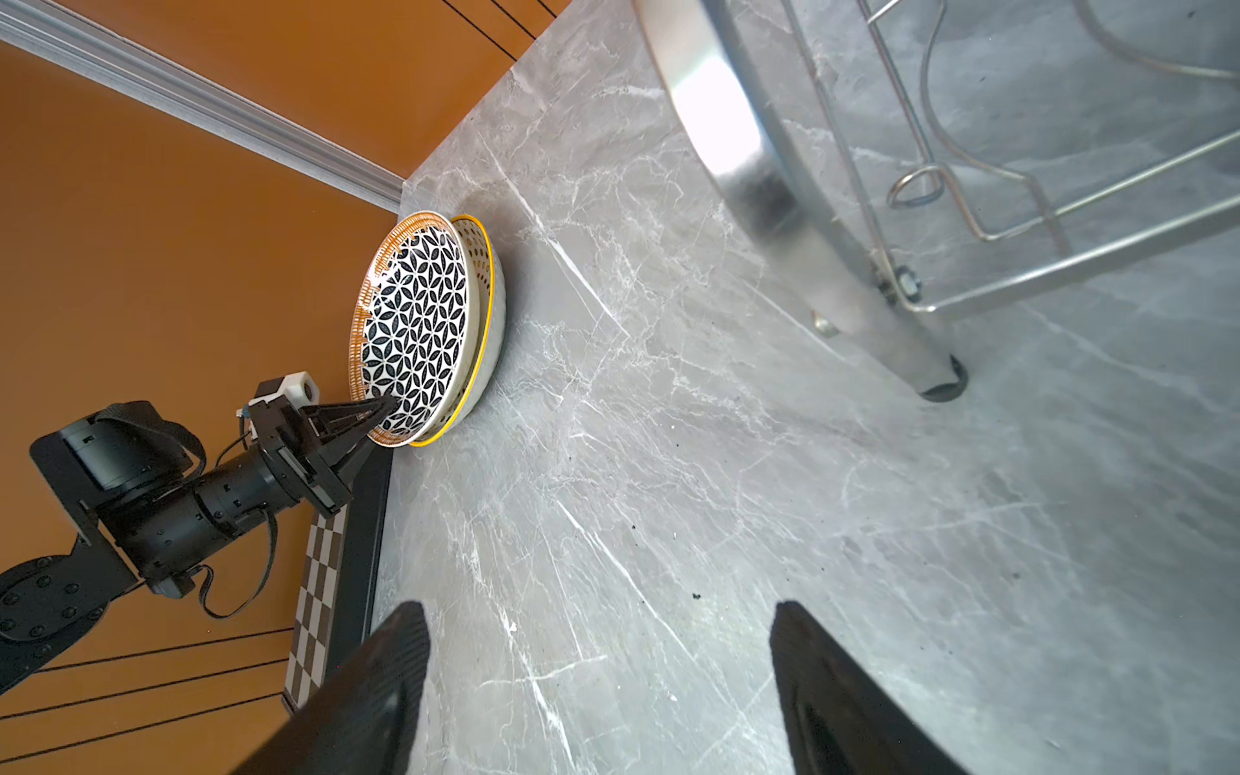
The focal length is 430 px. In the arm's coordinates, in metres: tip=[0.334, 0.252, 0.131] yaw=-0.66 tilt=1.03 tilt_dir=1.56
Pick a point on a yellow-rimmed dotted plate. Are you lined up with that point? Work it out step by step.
Yellow-rimmed dotted plate: at (485, 295)
Where the gripper would land, going straight down: (818, 577)
Offset right in the image ≈ -0.218 m
Offset up in the image ≈ 0.178 m
Image right, in the arm's axes = (cos(yaw), sin(yaw)) = (cos(-0.66), sin(-0.66)) = (0.790, -0.613)
Image up, in the arm's axes = (-sin(yaw), cos(yaw)) = (0.613, 0.790)
Move = offset right × image right + offset up × image up = -0.218 × (0.790, -0.613) + 0.178 × (0.613, 0.790) = (-0.063, 0.274) m
New position = tip + move = (0.334, 0.252) + (-0.063, 0.274) = (0.271, 0.526) m
Distance to move = √((-0.063)² + 0.274²) = 0.281 m
Lined up (within 0.02 m)? 0.281 ≥ 0.02, so no
